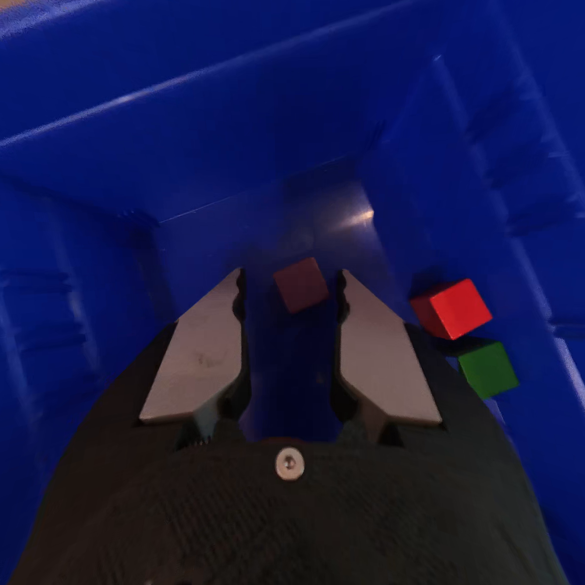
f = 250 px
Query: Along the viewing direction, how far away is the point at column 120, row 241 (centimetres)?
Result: 14.5 cm
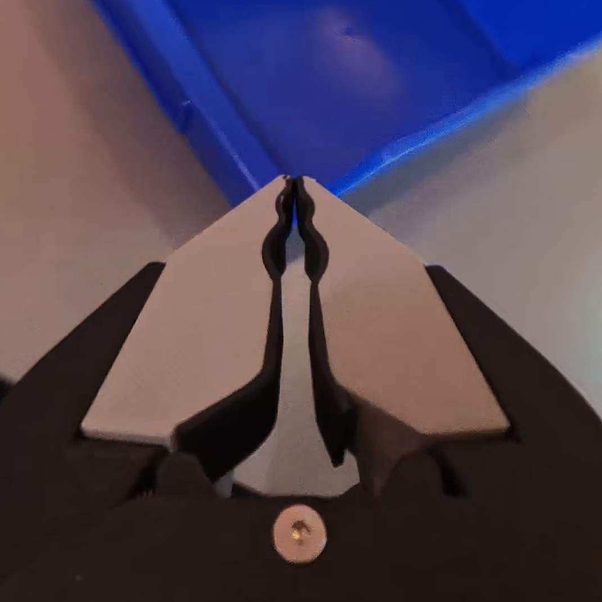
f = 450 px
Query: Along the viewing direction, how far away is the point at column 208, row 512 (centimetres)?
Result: 5.6 cm
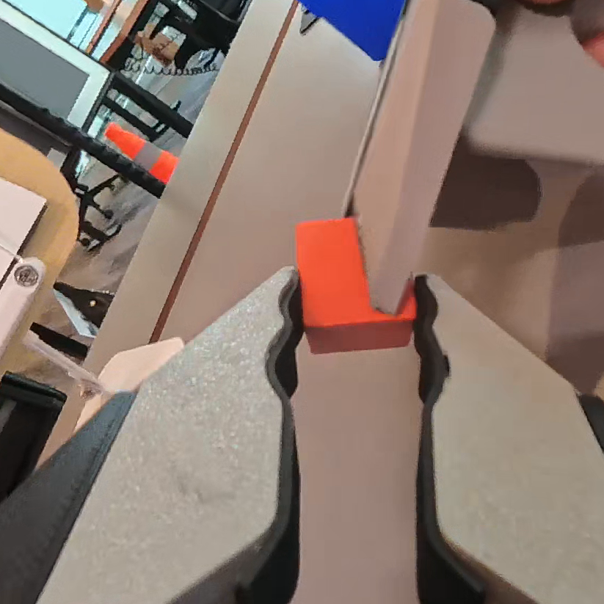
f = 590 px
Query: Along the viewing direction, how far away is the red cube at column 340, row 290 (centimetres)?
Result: 13.0 cm
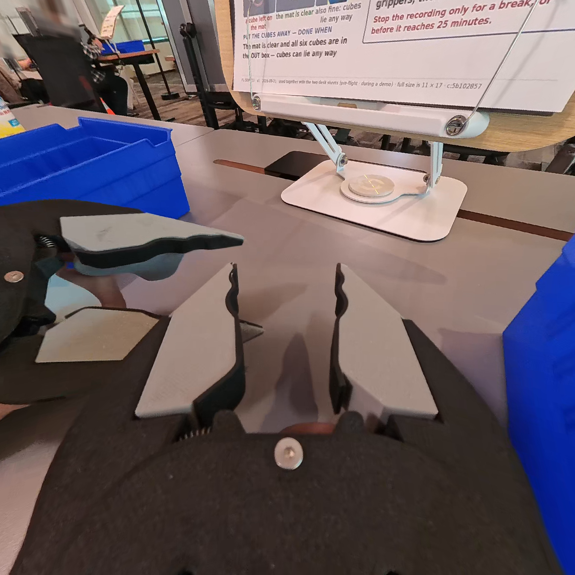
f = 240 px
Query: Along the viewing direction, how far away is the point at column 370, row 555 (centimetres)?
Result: 3.8 cm
